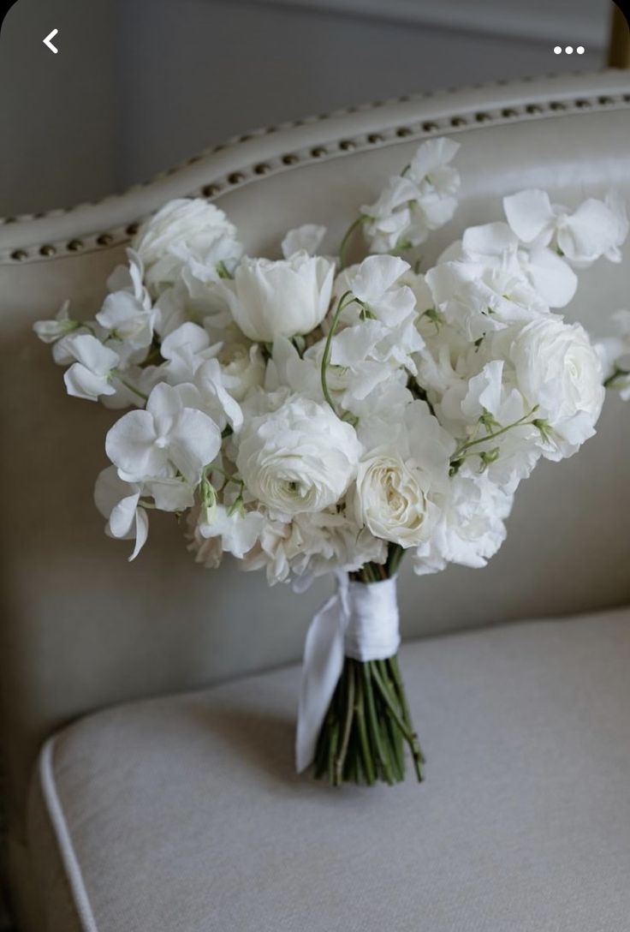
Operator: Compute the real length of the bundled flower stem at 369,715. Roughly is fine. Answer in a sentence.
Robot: Taking its longest dimension, the bundled flower stem at 369,715 measures about 6 inches.
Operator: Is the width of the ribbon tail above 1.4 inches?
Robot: no
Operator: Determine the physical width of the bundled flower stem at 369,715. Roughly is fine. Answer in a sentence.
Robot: The true width of the bundled flower stem at 369,715 is 2 inches.
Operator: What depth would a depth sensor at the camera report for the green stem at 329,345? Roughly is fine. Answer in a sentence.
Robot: From where the picture was taken, the green stem at 329,345 is about 30 inches away.
